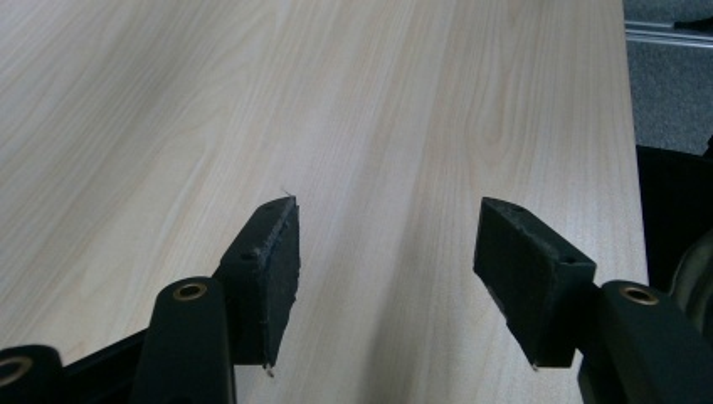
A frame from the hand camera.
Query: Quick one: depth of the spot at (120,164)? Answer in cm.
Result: Its depth is about 22 cm.
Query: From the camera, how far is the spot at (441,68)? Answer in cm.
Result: Around 23 cm.
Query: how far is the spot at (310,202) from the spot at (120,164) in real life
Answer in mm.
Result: They're about 121 mm apart.
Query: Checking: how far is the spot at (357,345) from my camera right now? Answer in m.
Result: About 0.16 m.
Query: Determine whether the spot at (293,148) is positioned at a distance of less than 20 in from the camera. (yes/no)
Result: Yes.
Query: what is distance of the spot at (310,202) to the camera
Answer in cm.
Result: 19 cm, roughly.
